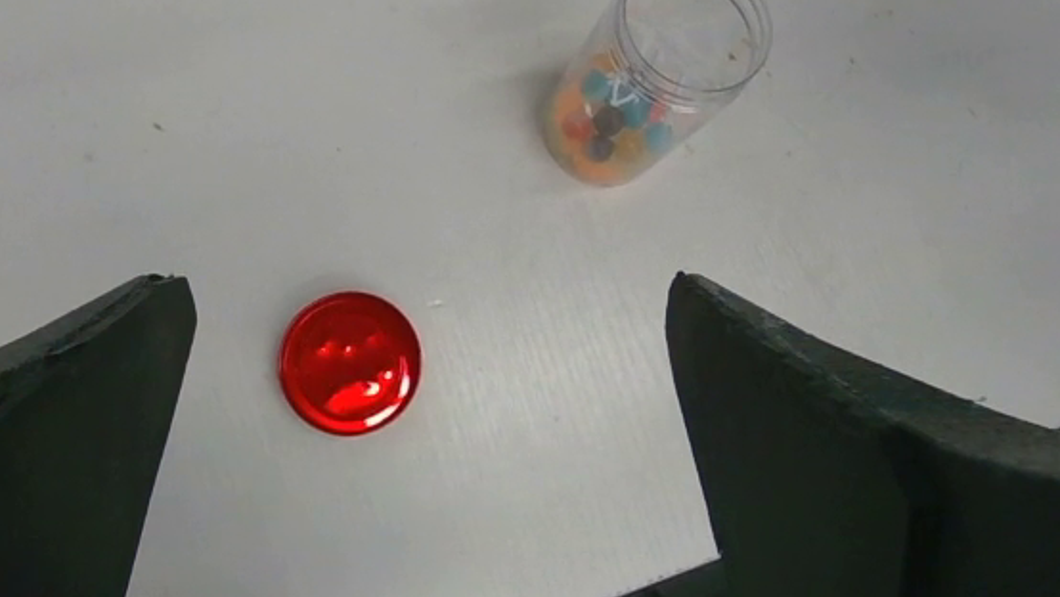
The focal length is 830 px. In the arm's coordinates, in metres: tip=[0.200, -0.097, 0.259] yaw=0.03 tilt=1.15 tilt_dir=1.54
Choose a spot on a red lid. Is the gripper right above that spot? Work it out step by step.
Red lid: at (351, 351)
Where the gripper would land: (360, 372)
Gap right in the picture ≈ -0.004 m
Gap up in the picture ≈ 0.009 m
Picture right, in the arm's axes = (cos(yaw), sin(yaw)) = (cos(0.03), sin(0.03)) = (1.000, 0.030)
Picture up, in the arm's axes = (-sin(yaw), cos(yaw)) = (-0.030, 1.000)
Move = gap right * picture right + gap up * picture up = -0.004 * (1.000, 0.030) + 0.009 * (-0.030, 1.000) = (-0.004, 0.009) m
New position = tip + move = (0.200, -0.097) + (-0.004, 0.009) = (0.196, -0.088) m
Length of the move = sqrt((-0.004)^2 + 0.009^2) = 0.010 m
Lined up (within 0.02 m)? 0.010 < 0.02, so yes
